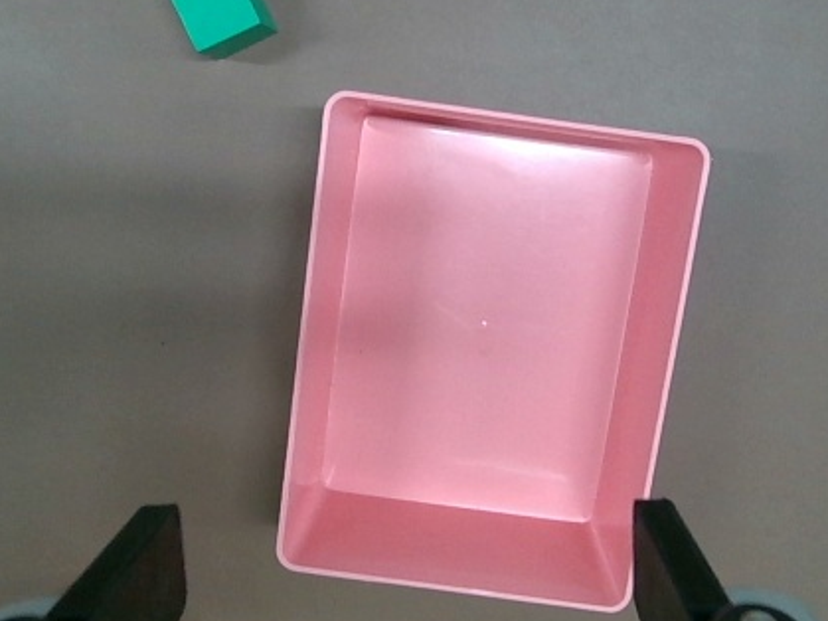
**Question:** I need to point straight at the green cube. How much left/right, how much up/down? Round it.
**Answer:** Just 15 cm to the left and 17 cm up.

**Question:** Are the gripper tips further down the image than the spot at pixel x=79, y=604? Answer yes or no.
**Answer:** No.

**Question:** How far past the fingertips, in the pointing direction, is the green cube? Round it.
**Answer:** The green cube is 38 cm ahead.

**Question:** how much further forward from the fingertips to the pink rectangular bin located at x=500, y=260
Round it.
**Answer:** 42 cm or so.

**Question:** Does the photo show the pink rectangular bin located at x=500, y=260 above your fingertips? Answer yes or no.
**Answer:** Yes.

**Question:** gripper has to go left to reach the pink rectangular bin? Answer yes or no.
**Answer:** No.

